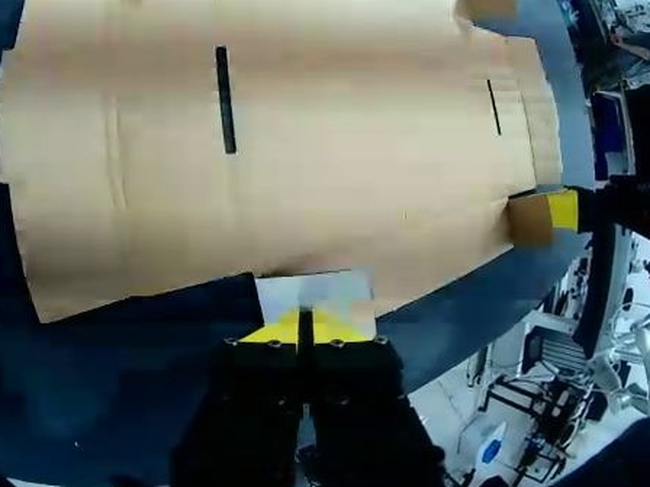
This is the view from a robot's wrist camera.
Operator: For the spot at pixel column 276, row 306 and the spot at pixel column 467, row 119, whose distance to the camera is larger?
[1] the spot at pixel column 467, row 119
[2] the spot at pixel column 276, row 306
Robot: [1]
Operator: What is the direct line distance between the spot at pixel column 276, row 306 and the spot at pixel column 491, row 115?
[1] 42.1 centimeters
[2] 19.3 centimeters
Robot: [2]
Operator: Is the spot at pixel column 415, row 396 more in the foreground than the spot at pixel column 153, row 26?
[1] No
[2] Yes
Robot: [1]
